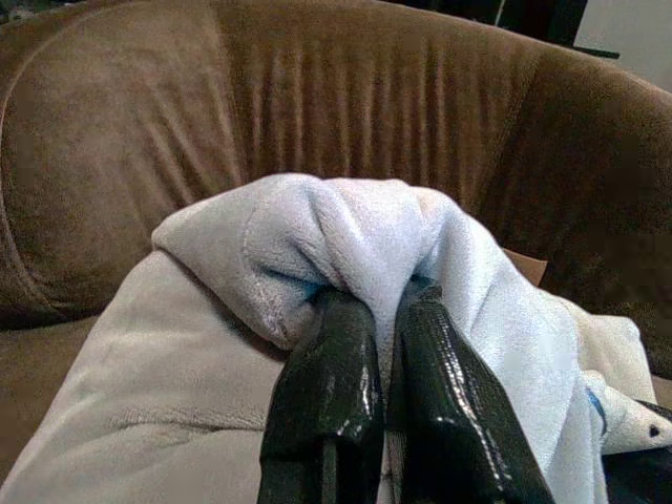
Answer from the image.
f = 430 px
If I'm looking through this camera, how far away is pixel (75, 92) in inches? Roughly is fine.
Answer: 16 in.
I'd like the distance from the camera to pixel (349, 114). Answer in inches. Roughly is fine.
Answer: 24 in.
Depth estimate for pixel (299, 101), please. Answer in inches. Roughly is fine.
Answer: 23 in.
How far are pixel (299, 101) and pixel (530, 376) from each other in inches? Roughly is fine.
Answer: 21 in.
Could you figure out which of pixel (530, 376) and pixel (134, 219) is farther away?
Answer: Pixel (134, 219).
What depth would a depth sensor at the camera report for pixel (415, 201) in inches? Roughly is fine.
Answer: 4 in.
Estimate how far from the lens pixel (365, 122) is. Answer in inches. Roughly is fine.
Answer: 24 in.
